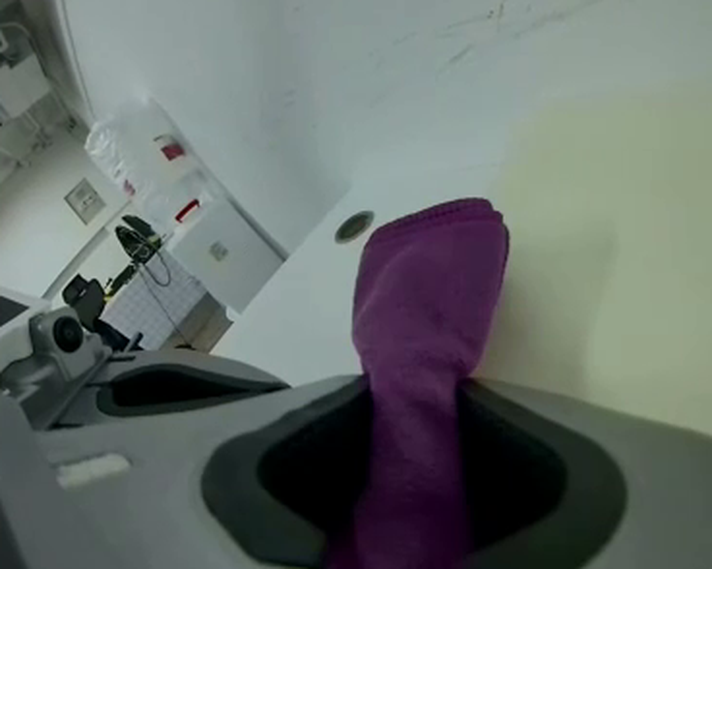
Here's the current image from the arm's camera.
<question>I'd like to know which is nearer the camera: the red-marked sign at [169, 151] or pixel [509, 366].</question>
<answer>pixel [509, 366]</answer>
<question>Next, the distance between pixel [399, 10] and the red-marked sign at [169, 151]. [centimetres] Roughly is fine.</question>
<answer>106 centimetres</answer>
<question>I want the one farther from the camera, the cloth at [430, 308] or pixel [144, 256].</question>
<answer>pixel [144, 256]</answer>
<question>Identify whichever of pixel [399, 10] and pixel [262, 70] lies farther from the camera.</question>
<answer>pixel [262, 70]</answer>
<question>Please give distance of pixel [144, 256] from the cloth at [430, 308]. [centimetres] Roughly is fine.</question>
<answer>296 centimetres</answer>
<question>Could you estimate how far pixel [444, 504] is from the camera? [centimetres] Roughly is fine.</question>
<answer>9 centimetres</answer>
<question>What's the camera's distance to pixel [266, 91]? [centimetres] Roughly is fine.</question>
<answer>47 centimetres</answer>
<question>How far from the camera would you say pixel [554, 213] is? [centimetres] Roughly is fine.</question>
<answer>19 centimetres</answer>
